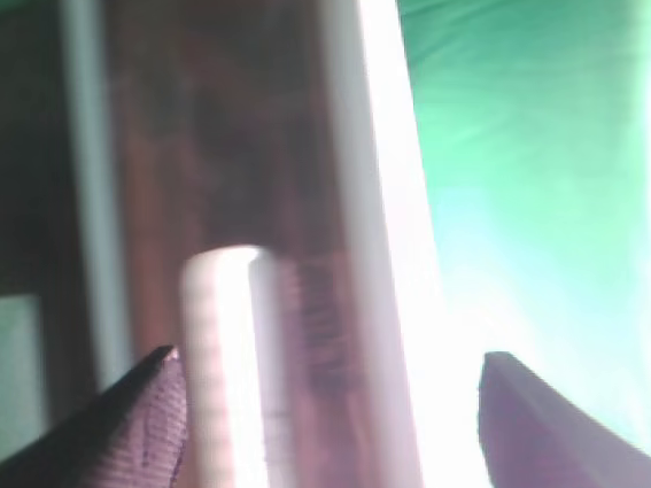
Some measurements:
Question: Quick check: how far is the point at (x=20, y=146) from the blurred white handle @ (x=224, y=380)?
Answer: 11.9 cm.

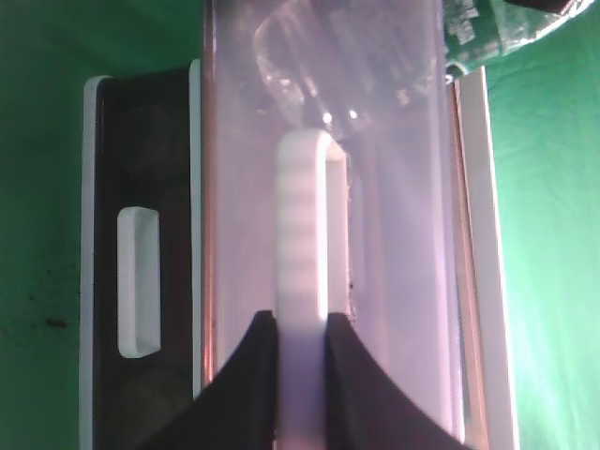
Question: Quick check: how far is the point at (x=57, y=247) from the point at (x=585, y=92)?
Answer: 49.2 cm.

